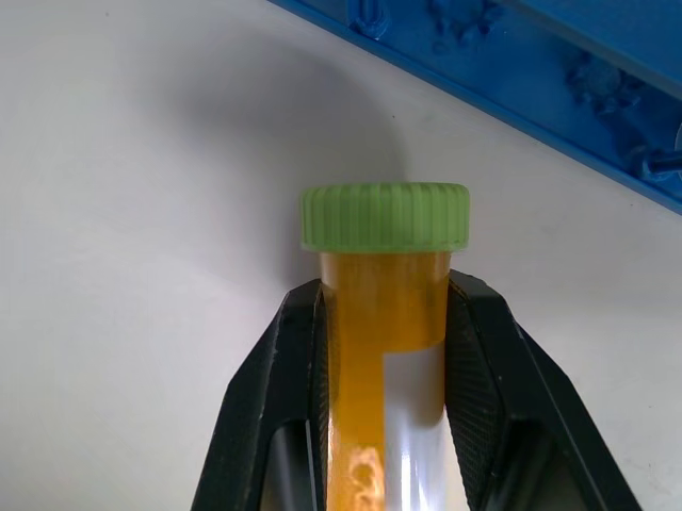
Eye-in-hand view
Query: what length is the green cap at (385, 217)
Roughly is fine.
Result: 32 mm
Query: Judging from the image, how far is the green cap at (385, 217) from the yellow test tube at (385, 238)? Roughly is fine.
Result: 4 mm
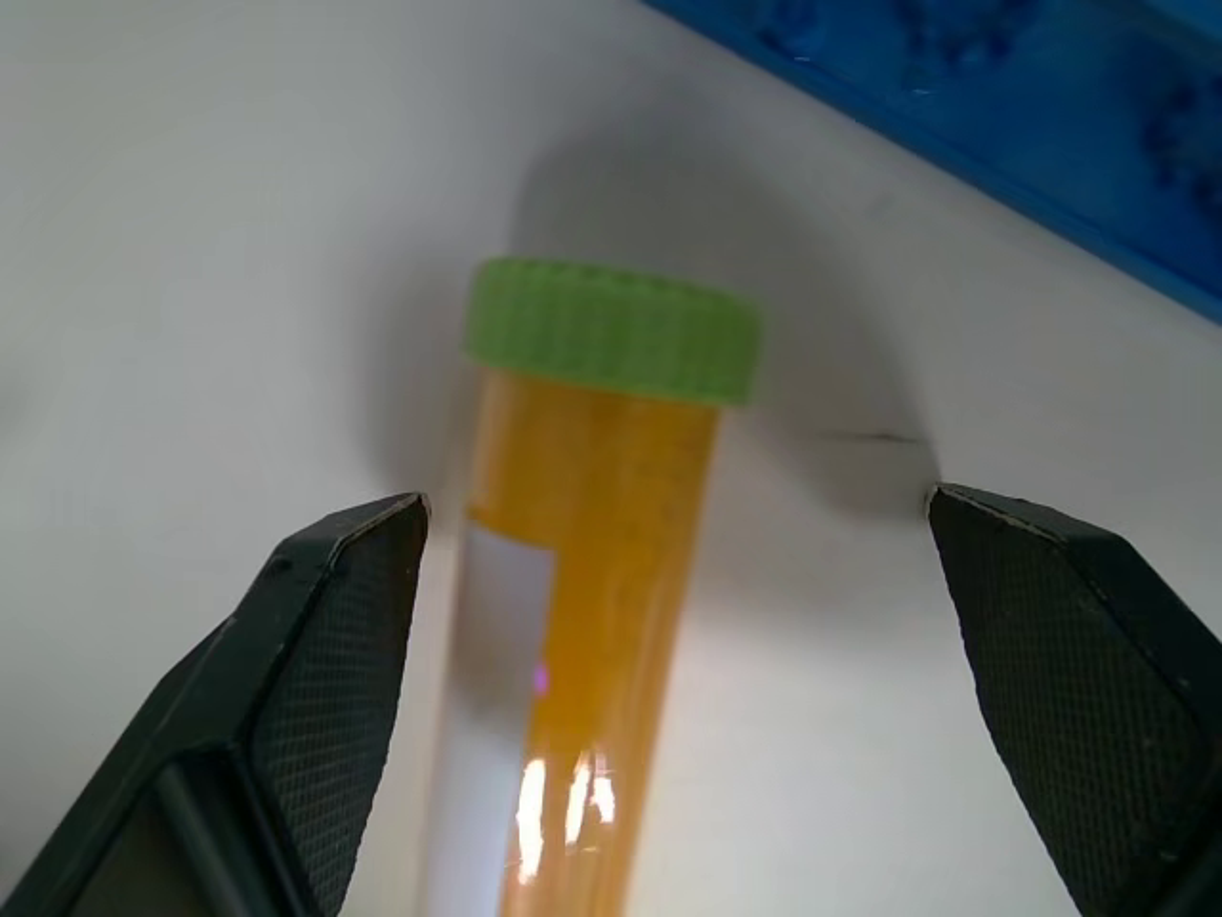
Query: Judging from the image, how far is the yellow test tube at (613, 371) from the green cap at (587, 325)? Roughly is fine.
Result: 5 mm
